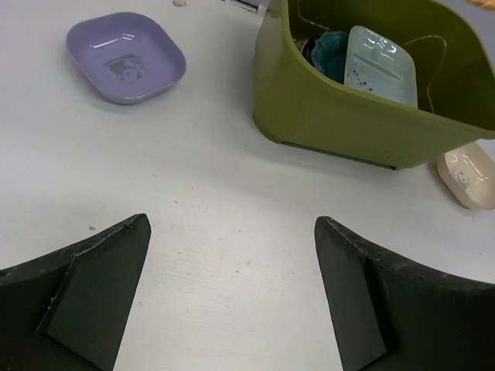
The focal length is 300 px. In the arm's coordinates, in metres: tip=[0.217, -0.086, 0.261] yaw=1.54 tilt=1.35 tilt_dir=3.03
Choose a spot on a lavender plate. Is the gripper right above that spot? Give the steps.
Lavender plate: at (126, 54)
Going straight down, the gripper lands at: (161, 287)
Error right in the image ≈ -0.096 m
Error up in the image ≈ 0.337 m
Image right, in the arm's axes = (cos(yaw), sin(yaw)) = (cos(1.54), sin(1.54)) = (0.031, 1.000)
Image up, in the arm's axes = (-sin(yaw), cos(yaw)) = (-1.000, 0.031)
Move = error right × image right + error up × image up = -0.096 × (0.031, 1.000) + 0.337 × (-1.000, 0.031) = (-0.340, -0.086) m
Goal = tip + move = (0.217, -0.086) + (-0.340, -0.086) = (-0.123, -0.172) m
Distance to move = √((-0.340)² + (-0.086)²) = 0.351 m
Lined up (within 0.02 m)? 0.351 ≥ 0.02, so no
